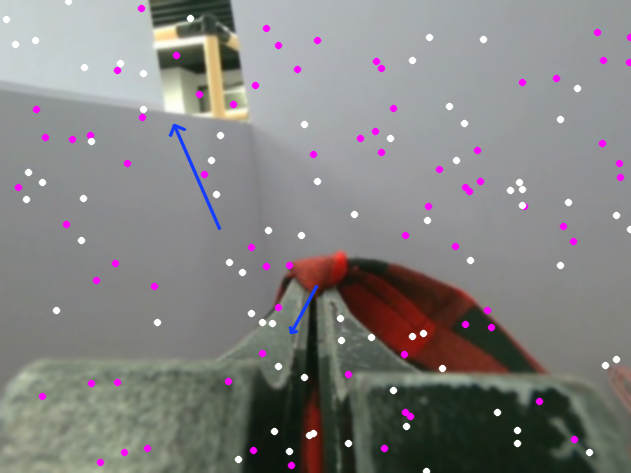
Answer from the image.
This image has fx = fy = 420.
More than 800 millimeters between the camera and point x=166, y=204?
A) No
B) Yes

A)

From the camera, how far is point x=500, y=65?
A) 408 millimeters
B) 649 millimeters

B)

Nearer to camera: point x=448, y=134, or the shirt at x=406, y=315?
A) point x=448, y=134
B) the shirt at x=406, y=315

B)

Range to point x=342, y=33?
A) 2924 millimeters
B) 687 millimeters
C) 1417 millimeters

B)

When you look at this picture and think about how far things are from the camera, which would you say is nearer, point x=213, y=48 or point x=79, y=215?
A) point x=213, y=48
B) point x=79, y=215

B)

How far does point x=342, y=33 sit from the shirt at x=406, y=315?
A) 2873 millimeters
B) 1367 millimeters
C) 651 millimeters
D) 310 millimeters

C)

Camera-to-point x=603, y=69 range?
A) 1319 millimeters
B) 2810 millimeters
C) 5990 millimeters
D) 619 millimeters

D)

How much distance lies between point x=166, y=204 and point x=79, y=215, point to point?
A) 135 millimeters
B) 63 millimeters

A)

